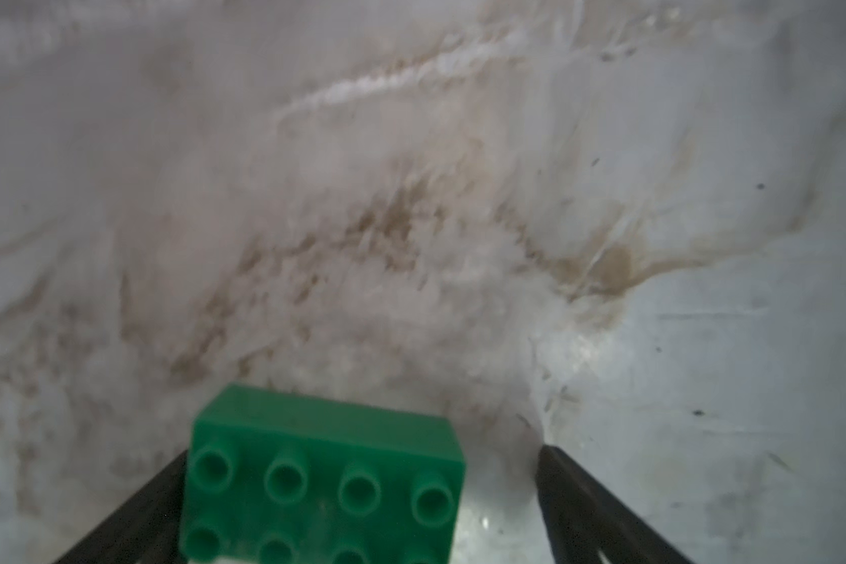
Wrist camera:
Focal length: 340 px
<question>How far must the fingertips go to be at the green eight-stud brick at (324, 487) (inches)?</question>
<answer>0.9 inches</answer>
